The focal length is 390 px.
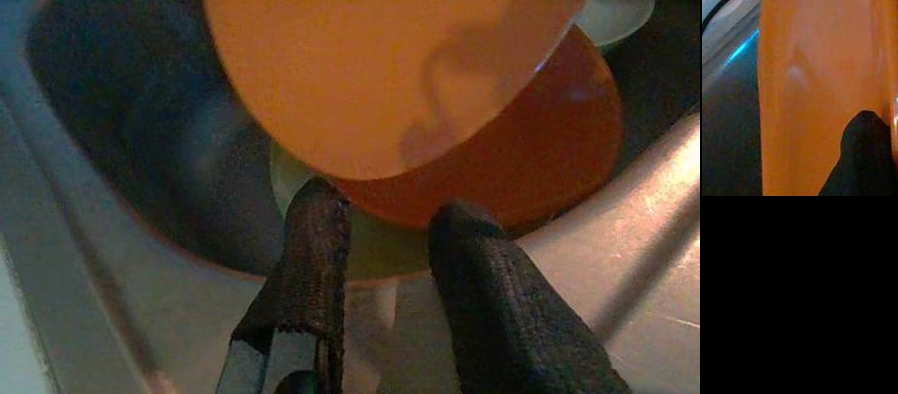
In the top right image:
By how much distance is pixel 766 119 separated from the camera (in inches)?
9.60

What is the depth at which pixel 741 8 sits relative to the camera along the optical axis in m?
0.414

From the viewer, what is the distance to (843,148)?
0.258ft

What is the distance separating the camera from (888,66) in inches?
3.29

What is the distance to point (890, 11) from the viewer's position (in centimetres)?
8.3

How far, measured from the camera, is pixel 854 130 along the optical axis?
8.1cm

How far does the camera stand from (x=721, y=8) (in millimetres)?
431

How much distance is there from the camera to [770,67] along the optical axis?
0.788 feet
